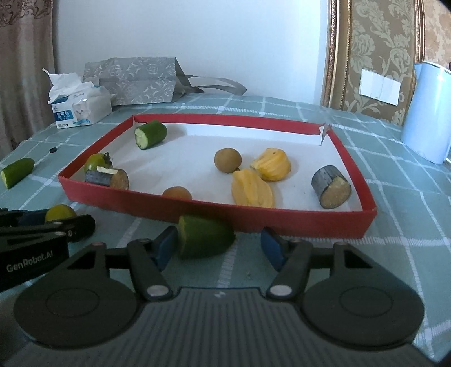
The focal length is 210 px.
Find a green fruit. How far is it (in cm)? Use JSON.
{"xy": [204, 237], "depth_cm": 14.0}
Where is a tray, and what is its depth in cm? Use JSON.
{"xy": [182, 161], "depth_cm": 26.1}
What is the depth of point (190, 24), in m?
0.610
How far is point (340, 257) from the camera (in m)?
0.070
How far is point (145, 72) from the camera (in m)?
0.452
